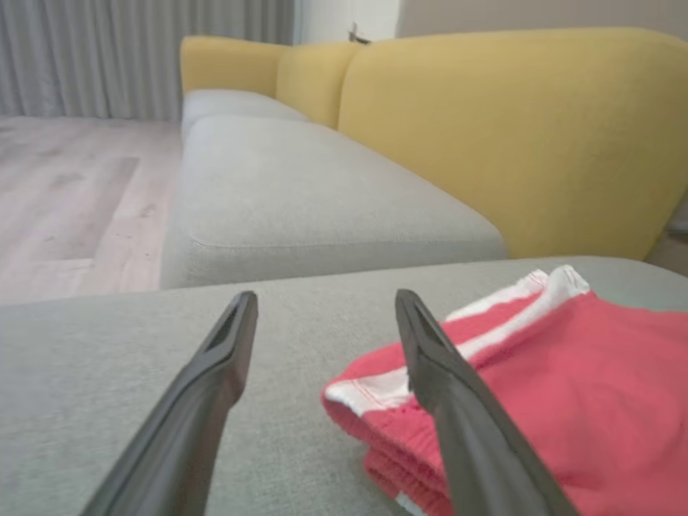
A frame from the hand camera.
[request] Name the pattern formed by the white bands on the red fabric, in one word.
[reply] Stripes
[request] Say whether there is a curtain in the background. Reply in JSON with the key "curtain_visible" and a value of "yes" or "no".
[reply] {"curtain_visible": "yes"}
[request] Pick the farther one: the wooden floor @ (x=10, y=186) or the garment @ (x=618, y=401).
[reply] The more distant is the wooden floor.
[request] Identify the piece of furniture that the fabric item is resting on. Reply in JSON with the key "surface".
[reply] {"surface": "sofa"}
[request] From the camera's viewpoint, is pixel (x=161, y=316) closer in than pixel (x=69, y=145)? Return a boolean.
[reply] True
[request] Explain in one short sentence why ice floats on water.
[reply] Ice floats because it is less dense than liquid water.
